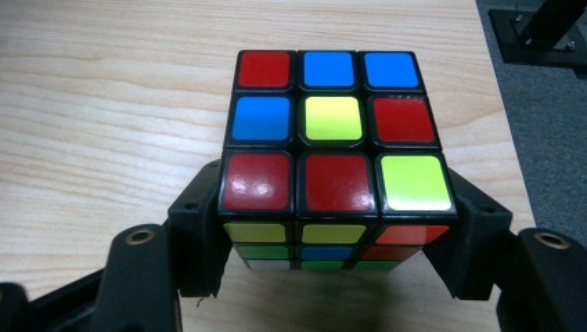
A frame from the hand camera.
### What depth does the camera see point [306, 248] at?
Approximately 7.9 cm

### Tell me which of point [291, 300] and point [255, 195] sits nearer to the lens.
Point [255, 195]

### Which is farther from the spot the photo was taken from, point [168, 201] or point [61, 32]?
Point [61, 32]

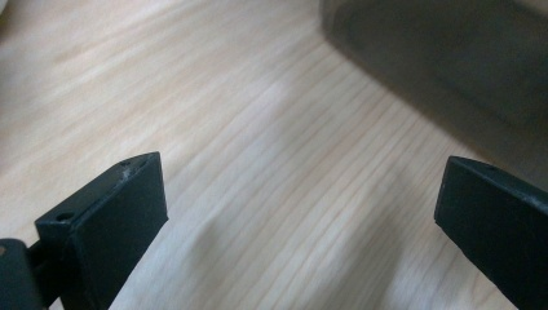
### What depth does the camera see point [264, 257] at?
Approximately 11.0 cm

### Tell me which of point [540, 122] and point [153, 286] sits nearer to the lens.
Point [153, 286]

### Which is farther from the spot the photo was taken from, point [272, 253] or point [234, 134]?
Point [234, 134]

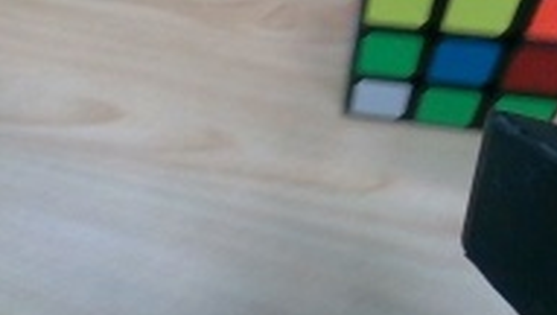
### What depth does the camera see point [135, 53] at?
Approximately 21.4 cm

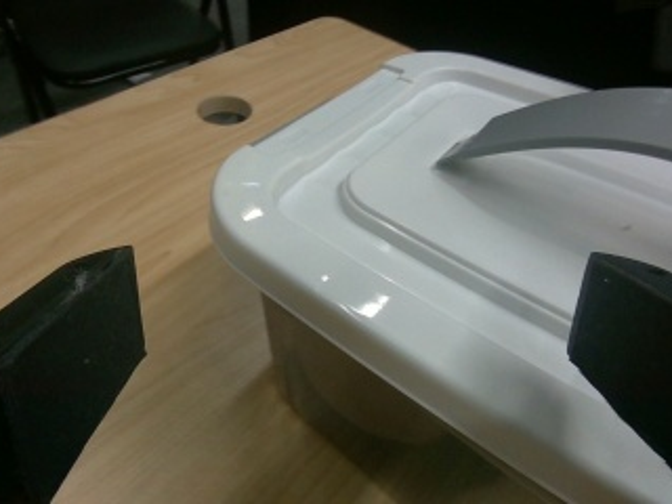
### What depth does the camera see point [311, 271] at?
Approximately 12.8 cm

